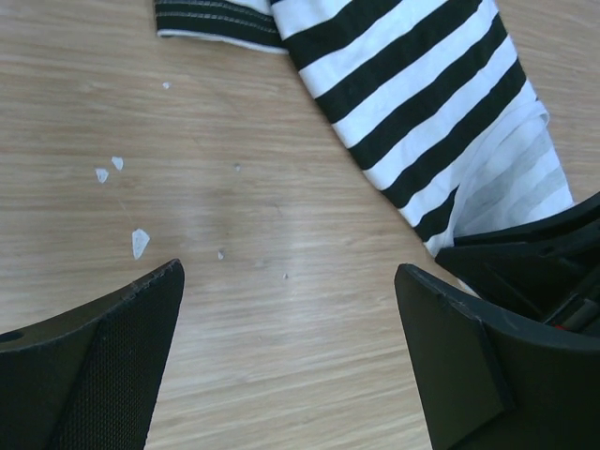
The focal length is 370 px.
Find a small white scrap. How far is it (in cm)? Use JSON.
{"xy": [141, 238], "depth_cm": 20.6}
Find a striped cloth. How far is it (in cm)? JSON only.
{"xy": [419, 83], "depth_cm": 25.6}
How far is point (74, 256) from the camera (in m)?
0.19
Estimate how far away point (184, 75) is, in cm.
21.0
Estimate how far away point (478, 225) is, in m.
0.29
